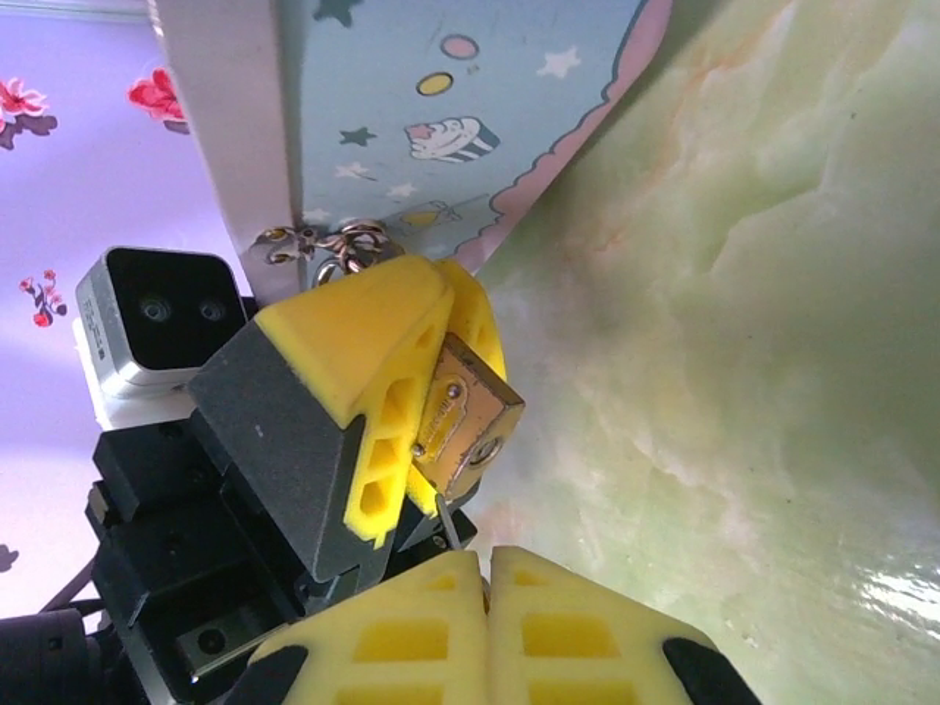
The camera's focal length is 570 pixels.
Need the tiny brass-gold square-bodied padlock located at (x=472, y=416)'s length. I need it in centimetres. 2.9 centimetres.
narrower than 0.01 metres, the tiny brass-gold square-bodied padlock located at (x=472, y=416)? no
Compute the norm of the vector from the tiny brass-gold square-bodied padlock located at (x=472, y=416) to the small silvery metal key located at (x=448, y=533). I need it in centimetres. The distance is about 4.7 centimetres.
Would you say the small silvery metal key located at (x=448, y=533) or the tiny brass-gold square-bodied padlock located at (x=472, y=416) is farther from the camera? It's the small silvery metal key.
